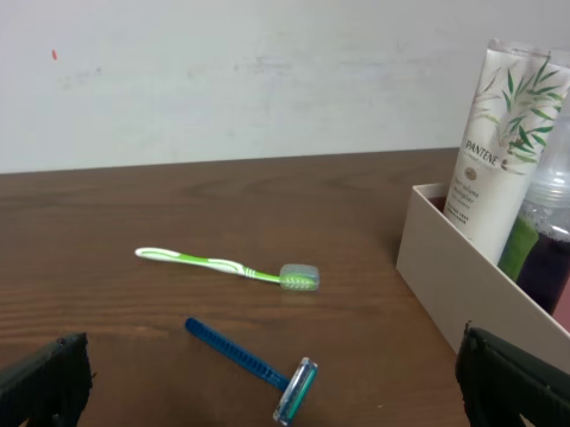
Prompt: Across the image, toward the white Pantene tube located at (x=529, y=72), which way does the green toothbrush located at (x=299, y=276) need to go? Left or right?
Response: Right.

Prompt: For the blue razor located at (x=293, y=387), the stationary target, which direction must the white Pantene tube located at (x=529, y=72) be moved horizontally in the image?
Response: Left.

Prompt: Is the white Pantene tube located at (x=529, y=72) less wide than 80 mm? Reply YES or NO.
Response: YES.

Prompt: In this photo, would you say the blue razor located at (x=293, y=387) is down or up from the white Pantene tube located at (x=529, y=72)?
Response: Down.

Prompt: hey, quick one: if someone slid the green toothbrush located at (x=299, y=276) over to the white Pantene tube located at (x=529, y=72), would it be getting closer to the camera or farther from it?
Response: Closer.

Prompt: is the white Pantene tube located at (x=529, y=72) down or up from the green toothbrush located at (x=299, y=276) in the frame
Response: Up.

